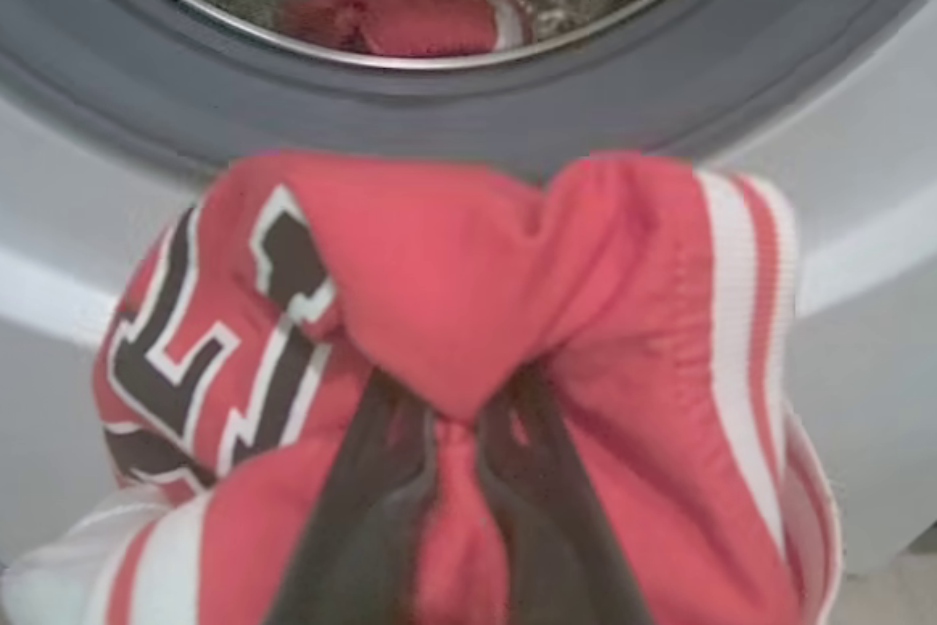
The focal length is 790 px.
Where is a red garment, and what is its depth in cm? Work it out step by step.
Location: (398, 12)
Endpoints: (280, 13), (522, 16)
Size in the image = √((522 − 280)² + (16 − 13)²) = 242 px
Actual size ≈ 10.8 cm
Depth = focal length × actual size ÷ size in the image = 790 × 10.8 ÷ 242 = 35.3 cm
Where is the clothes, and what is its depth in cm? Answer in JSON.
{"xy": [454, 273], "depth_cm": 9.2}
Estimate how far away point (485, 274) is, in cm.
9.3
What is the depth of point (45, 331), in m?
0.29
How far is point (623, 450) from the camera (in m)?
0.10
